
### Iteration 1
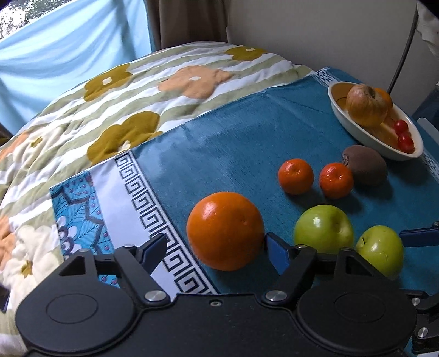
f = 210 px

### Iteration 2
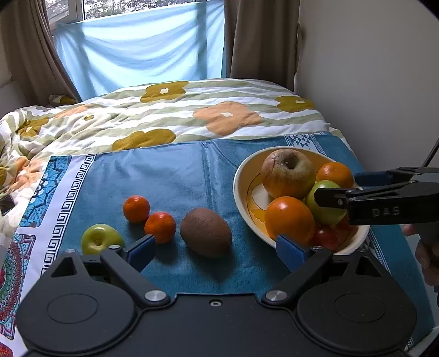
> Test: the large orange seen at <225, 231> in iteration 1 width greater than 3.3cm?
yes
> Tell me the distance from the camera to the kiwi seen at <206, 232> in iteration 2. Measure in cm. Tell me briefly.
21.7cm or so.
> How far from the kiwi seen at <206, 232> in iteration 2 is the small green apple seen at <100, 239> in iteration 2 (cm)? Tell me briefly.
~11.8cm
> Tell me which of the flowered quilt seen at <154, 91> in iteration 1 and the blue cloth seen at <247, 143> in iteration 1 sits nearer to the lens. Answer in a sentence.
The nearer one is the blue cloth.
